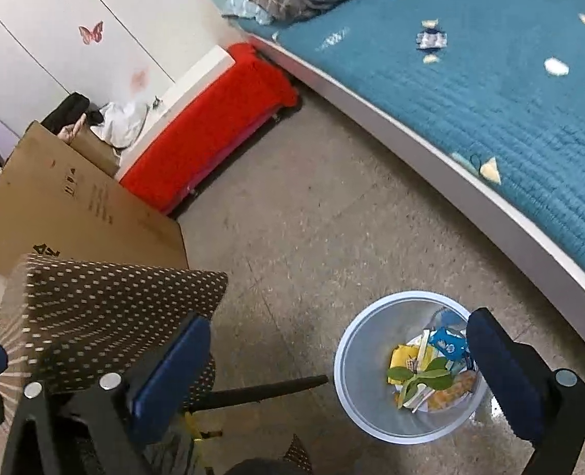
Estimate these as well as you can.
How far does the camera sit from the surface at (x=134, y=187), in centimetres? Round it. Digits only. 122
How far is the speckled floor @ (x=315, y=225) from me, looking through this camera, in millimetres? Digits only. 997
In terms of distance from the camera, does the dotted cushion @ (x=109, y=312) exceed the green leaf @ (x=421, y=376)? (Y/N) N
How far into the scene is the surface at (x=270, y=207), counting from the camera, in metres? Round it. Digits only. 1.15
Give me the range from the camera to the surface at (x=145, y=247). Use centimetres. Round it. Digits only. 109
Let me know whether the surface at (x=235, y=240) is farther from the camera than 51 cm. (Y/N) Y
